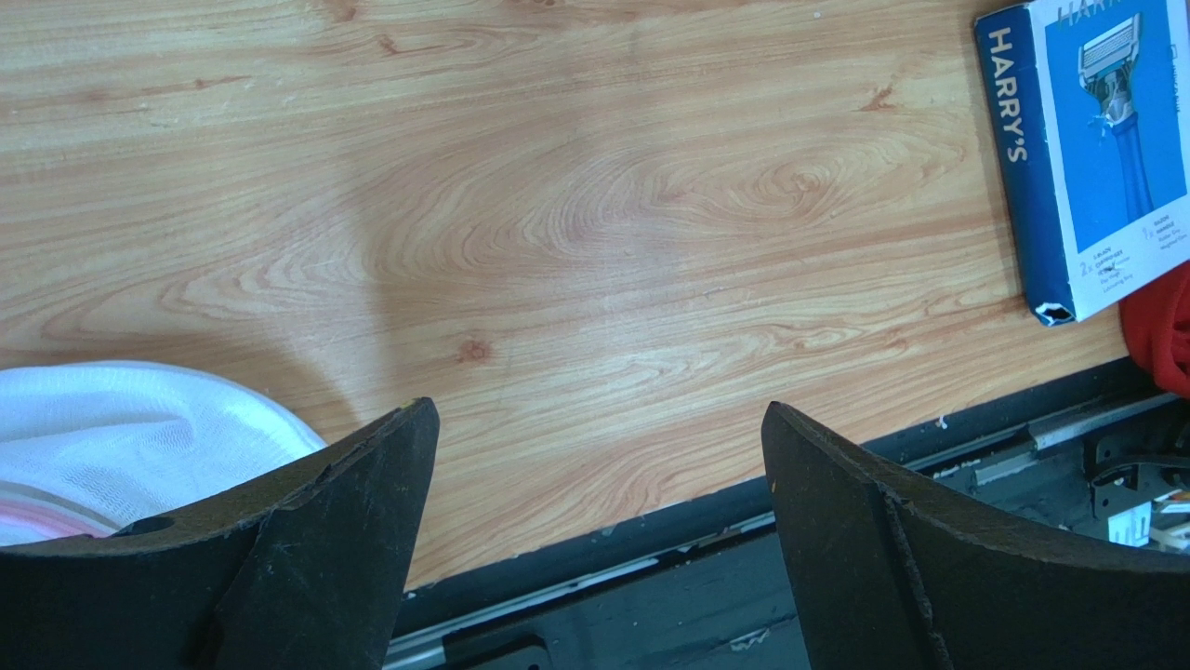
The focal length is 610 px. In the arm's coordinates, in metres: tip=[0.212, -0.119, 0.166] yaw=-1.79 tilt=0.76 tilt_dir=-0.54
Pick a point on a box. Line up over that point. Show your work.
Box: pixel (1084, 63)
Spot straight below the gripper: (509, 329)
Error right in the image ≈ 0.318 m
Error up in the image ≈ 0.147 m
Image right, in the arm's axes = (cos(yaw), sin(yaw)) = (cos(-1.79), sin(-1.79)) = (-0.217, -0.976)
Image up, in the arm's axes = (-sin(yaw), cos(yaw)) = (0.976, -0.217)
Move = error right · image right + error up · image up = 0.318 · (-0.217, -0.976) + 0.147 · (0.976, -0.217) = (0.074, -0.342) m
Target = tip + move = (0.212, -0.119) + (0.074, -0.342) = (0.286, -0.461) m
Distance to move = √(0.074² + (-0.342)²) = 0.350 m
Already lined up (within 0.02 m)? 0.350 ≥ 0.02, so no
